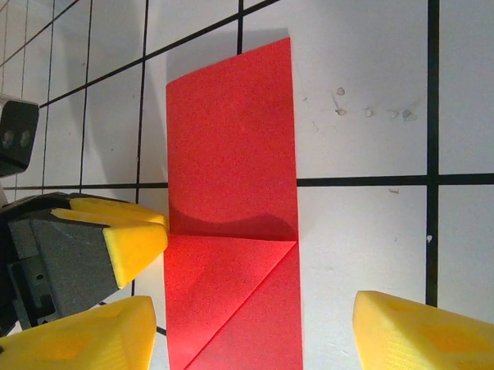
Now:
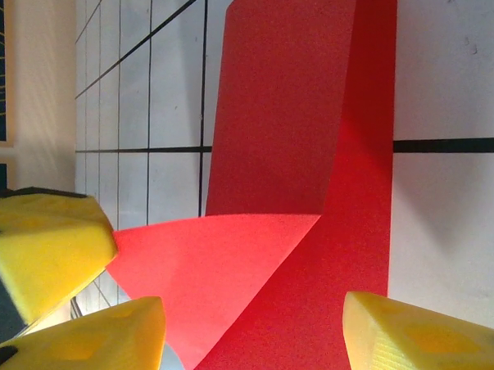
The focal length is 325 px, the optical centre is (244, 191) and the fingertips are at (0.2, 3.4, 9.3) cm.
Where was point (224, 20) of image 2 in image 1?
[165, 89]
